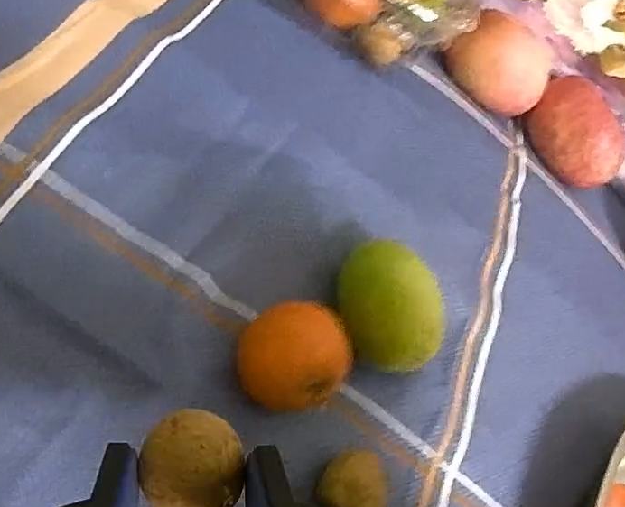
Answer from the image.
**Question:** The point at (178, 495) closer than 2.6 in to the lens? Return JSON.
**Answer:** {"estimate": false}

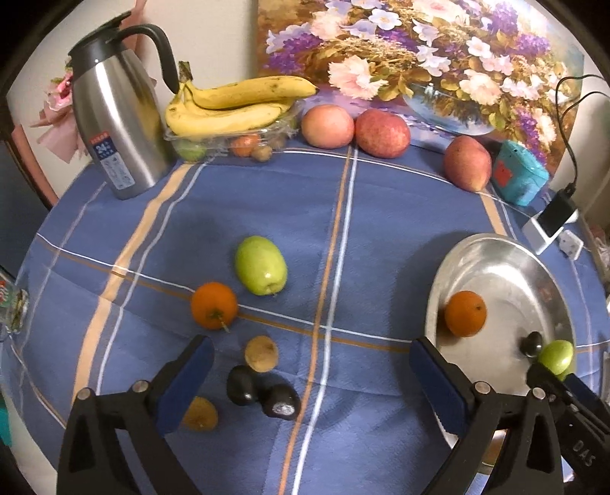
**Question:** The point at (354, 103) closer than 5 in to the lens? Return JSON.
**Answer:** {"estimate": false}

